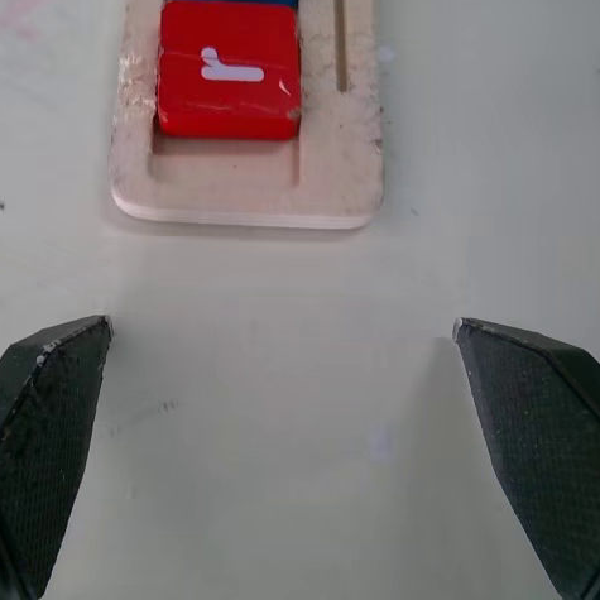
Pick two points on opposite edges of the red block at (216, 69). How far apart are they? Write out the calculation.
Actual span: about 3.1 cm
Endpoints: (160, 67), (300, 72)
Span in the image = sqrt((300 - 160)^2 + (72 - 67)^2) = 140 px
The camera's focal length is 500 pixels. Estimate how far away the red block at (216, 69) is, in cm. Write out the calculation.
Depth = focal length * actual span / span in the image = 500 * 3.1 / 140 = 11.1 cm
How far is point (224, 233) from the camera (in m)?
0.111
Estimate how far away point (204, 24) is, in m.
0.112
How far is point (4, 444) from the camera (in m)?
0.061
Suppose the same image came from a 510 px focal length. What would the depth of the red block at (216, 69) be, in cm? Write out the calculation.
Depth = focal length * actual span / span in the image = 510 * 3.1 / 140 = 11.3 cm
